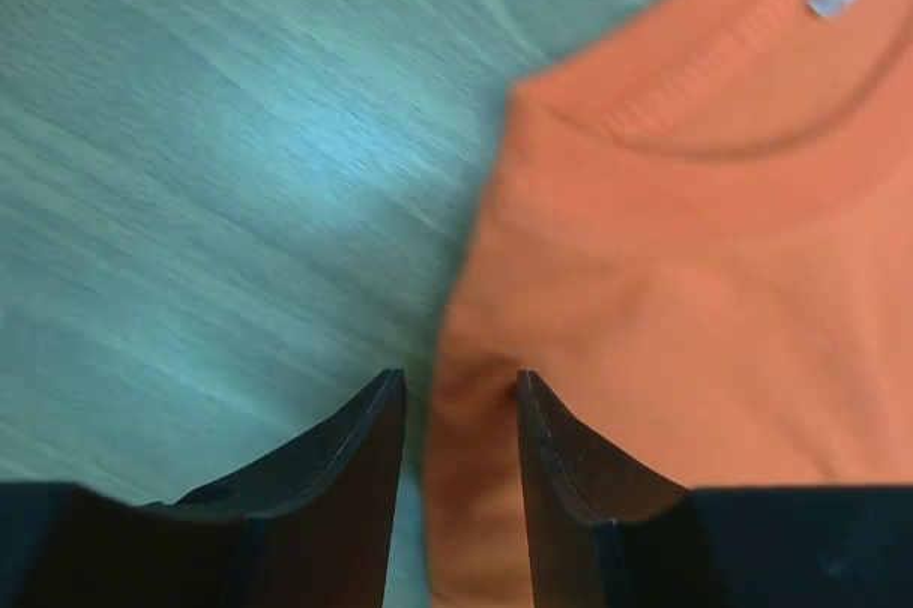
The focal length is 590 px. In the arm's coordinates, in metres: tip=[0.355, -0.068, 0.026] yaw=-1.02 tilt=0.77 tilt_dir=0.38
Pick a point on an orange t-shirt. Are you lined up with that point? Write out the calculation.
Orange t-shirt: at (715, 248)
Spot straight below the gripper: (455, 378)
Error right in the image: about 0.073 m
Error up in the image: about 0.034 m
Image right, in the arm's axes = (cos(yaw), sin(yaw)) = (cos(-1.02), sin(-1.02)) = (0.523, -0.852)
Image up, in the arm's axes = (-sin(yaw), cos(yaw)) = (0.852, 0.523)
Move = error right * image right + error up * image up = 0.073 * (0.523, -0.852) + 0.034 * (0.852, 0.523) = (0.067, -0.044) m
Target = tip + move = (0.355, -0.068) + (0.067, -0.044) = (0.422, -0.112) m
Length of the move = sqrt(0.067^2 + (-0.044)^2) = 0.080 m
Lined up (within 0.02 m)? 0.080 >= 0.02, so no
